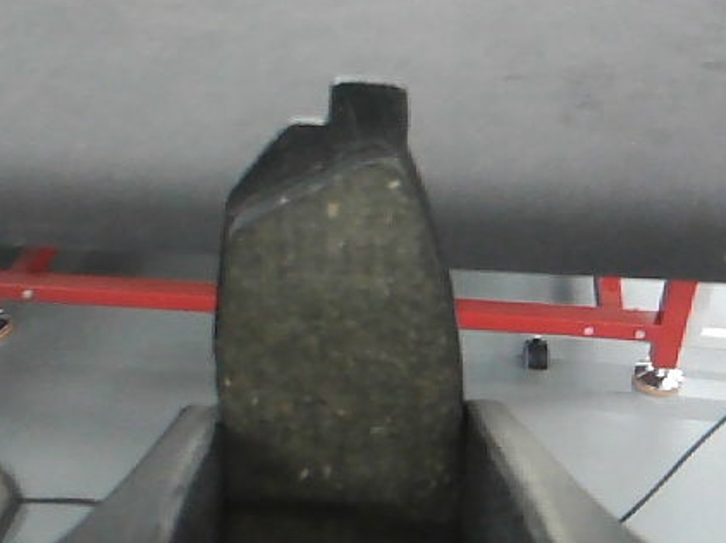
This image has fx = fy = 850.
Looking at this photo, is the surface at [436, 512] or the surface at [618, 451] farther from where the picture was taken?
The surface at [618, 451] is more distant.

Looking at this photo, is the surface at [436, 432] or the surface at [128, 152] farther from where the picture was taken?
The surface at [128, 152] is more distant.

Looking at this photo, is the surface at [14, 416] or the surface at [0, 86] farther from where the picture was taken?
The surface at [14, 416] is more distant.

From where this photo was taken, how far away is the surface at [239, 7]?
The camera is 89 centimetres from the surface at [239, 7].

The surface at [436, 432] and the surface at [128, 152]: distance?
roughly 62 centimetres

Distance of the surface at [0, 86] relative to the surface at [436, 512]?
Around 78 centimetres.

Not the pixel distance, the real one: how far is the surface at [14, 416] from the surface at [618, 451]?
Close to 112 centimetres.

